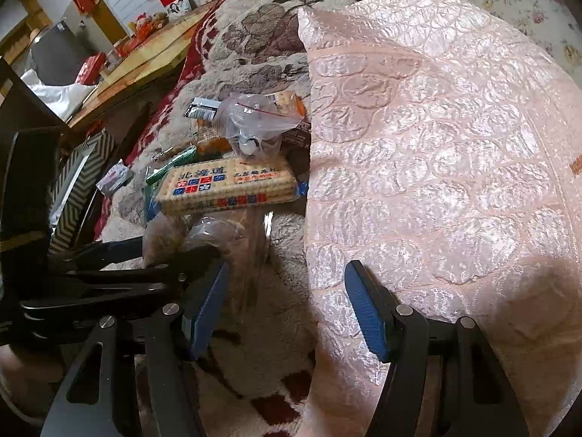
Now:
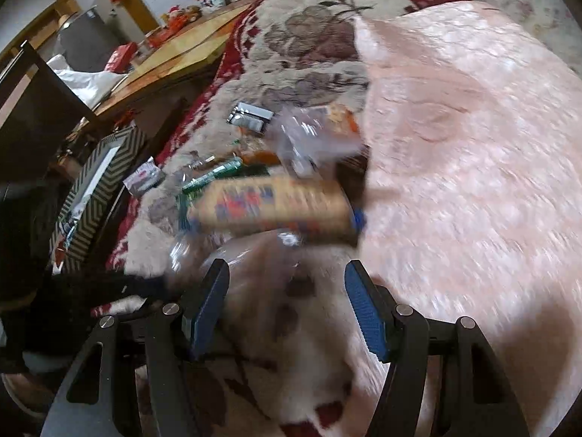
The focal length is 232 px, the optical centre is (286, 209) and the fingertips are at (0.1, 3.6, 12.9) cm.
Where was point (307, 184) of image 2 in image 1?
[256, 163]
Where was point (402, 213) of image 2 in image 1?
[343, 176]
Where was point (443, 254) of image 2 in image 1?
[384, 206]
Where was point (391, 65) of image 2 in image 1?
[327, 46]
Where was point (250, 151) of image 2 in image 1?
[205, 140]
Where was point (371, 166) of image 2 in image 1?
[313, 138]
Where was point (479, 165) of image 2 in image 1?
[418, 123]
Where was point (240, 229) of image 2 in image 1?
[197, 209]
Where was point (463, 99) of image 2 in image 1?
[399, 67]
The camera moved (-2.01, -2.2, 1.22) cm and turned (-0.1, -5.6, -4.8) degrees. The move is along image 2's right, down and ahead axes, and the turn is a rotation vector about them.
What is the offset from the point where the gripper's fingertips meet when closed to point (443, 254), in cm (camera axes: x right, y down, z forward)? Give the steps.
Match in image 1: (384, 206)
Lens distortion: too large to triangulate
Depth ≈ 10.9 cm
Right of the camera ≈ 9.0 cm
Down from the camera ≈ 2.5 cm
Offset = (right, down, depth) - fingertips = (9.0, 2.5, 10.9) - (0.1, 3.6, 12.9) = (8.9, -1.1, -2.0) cm
Between the fingers? no
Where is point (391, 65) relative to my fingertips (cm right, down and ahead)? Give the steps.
Match in image 1: (327, 46)
Lens distortion: too large to triangulate
Depth ≈ 13.8 cm
Right of the camera ≈ 8.0 cm
Down from the camera ≈ -10.9 cm
Offset = (right, down, depth) - fingertips = (8.0, -10.9, 13.8) - (0.1, 3.6, 12.9) = (7.9, -14.5, 0.9) cm
Between the fingers? no
